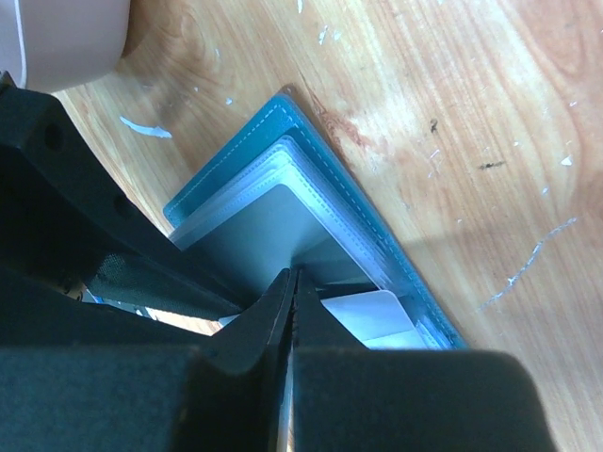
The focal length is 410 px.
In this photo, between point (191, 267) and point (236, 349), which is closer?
point (236, 349)

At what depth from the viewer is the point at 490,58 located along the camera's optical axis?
95 millimetres

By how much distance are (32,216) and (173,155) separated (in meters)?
0.067

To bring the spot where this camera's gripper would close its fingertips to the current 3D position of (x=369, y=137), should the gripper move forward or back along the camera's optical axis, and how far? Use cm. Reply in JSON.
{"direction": "back", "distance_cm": 2.6}

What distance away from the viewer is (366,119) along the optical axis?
0.398 feet

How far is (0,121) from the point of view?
0.346 feet

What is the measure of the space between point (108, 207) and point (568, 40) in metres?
0.134

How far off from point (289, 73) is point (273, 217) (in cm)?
4.7

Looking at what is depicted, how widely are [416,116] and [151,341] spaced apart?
0.111 metres

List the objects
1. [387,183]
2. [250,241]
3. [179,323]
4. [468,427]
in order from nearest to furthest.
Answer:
[468,427] → [387,183] → [250,241] → [179,323]

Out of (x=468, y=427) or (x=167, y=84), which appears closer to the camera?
(x=468, y=427)

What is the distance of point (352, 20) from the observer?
0.358 feet

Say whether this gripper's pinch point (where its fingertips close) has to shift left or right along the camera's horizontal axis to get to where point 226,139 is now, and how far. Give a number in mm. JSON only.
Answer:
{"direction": "left", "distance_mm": 27}

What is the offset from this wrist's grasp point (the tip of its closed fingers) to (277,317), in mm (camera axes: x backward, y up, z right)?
(54, -3, -3)

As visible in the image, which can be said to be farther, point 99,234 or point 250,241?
point 250,241

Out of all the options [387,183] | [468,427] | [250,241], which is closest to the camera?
[468,427]

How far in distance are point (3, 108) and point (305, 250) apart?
9.7cm

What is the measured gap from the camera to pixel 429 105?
10.9 centimetres

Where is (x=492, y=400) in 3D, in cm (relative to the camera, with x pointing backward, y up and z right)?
(-3.1, -1.3, 1.5)

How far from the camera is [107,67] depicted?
0.159 meters

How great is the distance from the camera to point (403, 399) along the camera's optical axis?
3.1 centimetres

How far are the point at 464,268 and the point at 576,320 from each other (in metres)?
0.034

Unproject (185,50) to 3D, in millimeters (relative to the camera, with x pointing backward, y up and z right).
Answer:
(-148, 64, -42)

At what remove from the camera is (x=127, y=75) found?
17.4cm

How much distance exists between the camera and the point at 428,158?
11.6cm

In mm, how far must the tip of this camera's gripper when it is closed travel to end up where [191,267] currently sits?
41

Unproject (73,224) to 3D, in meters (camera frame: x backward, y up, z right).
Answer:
(-0.129, 0.000, -0.072)
